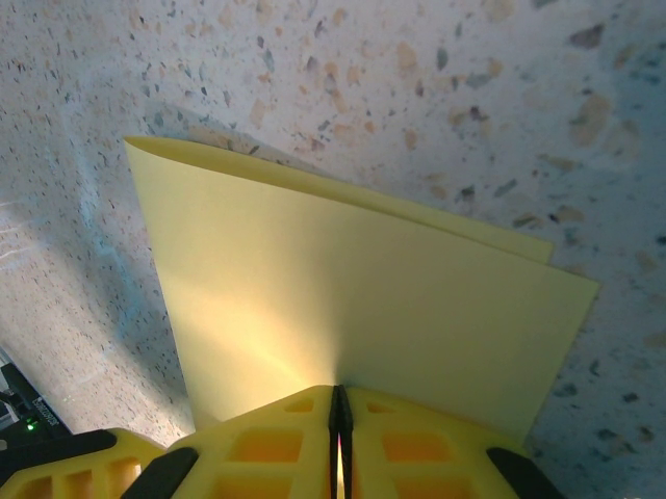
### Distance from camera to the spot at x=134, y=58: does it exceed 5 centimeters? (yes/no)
yes

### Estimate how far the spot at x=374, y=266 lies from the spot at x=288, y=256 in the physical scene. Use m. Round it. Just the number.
0.02

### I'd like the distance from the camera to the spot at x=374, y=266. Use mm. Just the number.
71

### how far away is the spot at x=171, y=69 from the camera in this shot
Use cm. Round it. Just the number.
9

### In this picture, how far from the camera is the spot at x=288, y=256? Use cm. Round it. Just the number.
8

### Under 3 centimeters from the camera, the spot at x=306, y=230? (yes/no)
no

